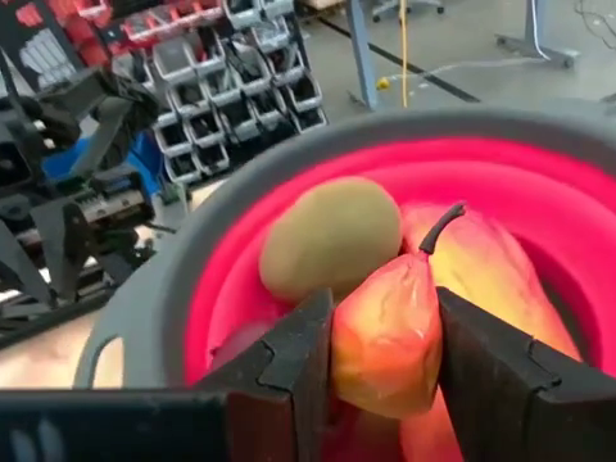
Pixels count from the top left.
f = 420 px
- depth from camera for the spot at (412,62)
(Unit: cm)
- 302.4 centimeters
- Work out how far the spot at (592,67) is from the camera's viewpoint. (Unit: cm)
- 232.1 centimeters
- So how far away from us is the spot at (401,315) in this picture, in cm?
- 8.9 centimeters
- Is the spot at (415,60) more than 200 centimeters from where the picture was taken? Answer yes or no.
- yes
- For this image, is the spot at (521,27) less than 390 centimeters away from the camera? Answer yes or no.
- yes
